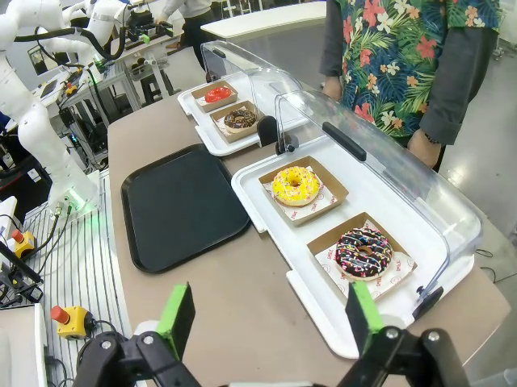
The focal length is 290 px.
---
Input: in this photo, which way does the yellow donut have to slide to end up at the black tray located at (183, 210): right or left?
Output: left
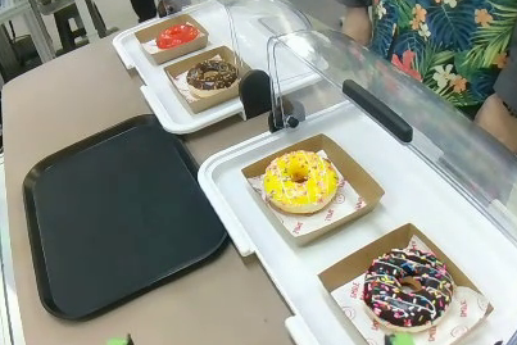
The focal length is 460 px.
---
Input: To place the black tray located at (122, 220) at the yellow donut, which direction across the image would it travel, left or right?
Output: right
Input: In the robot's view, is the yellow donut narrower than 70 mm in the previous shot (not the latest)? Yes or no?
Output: no
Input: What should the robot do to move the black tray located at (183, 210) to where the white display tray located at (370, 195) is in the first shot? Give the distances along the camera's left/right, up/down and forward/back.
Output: right 389 mm / up 31 mm / back 69 mm
